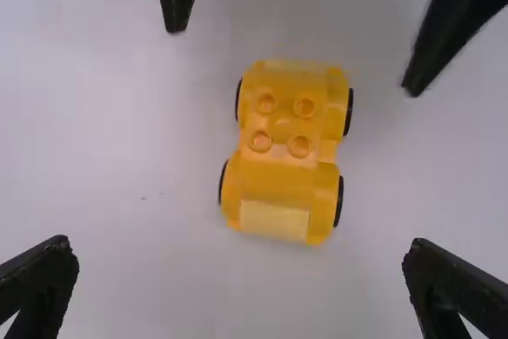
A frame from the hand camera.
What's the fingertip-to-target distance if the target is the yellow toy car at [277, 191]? 6.0 cm
